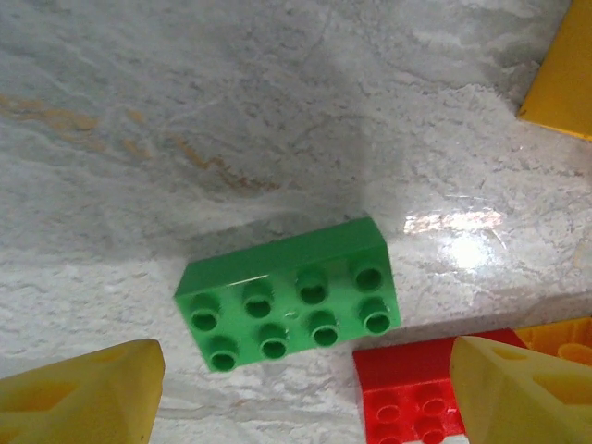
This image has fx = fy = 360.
Suppose the gripper picks items starting from the bottom of the frame and working up. Which of the green lego at pixel column 289, row 305 or the red lego at pixel column 416, row 398 does it pick second?
=> the green lego
If this photo were cropped to just its right half, would most of the red lego at pixel column 416, row 398 survive the crop?
=> yes
Would pushing the green lego at pixel column 289, row 305 to the right, as seen from the camera, move it toward the red lego at pixel column 416, row 398?
=> yes
